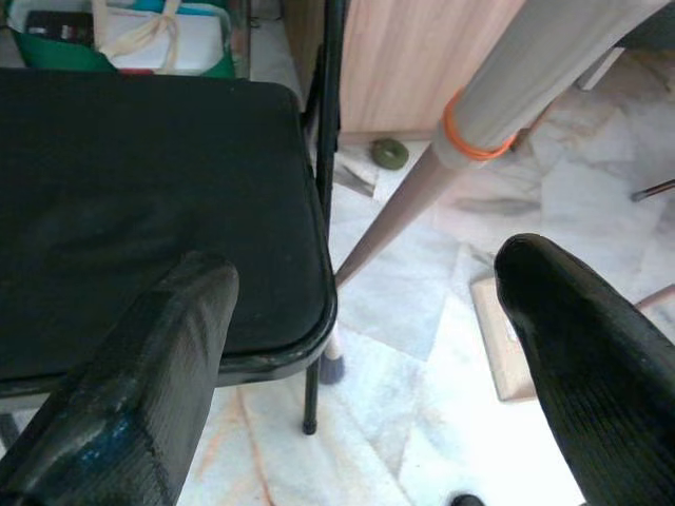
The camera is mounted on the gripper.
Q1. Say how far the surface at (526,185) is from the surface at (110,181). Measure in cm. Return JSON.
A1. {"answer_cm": 100.3}

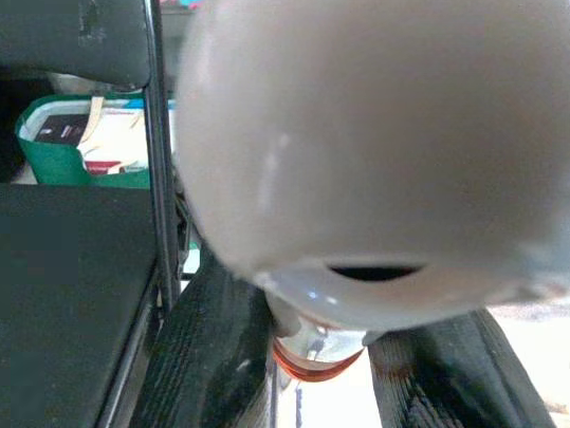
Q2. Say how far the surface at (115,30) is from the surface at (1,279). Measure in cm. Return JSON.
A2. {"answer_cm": 28.3}

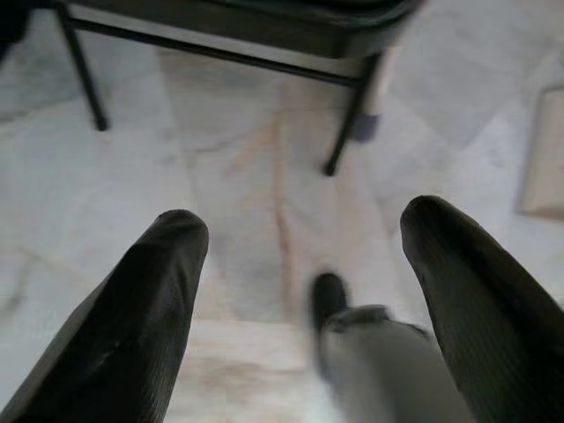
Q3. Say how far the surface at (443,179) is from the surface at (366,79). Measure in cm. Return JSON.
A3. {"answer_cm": 29.1}

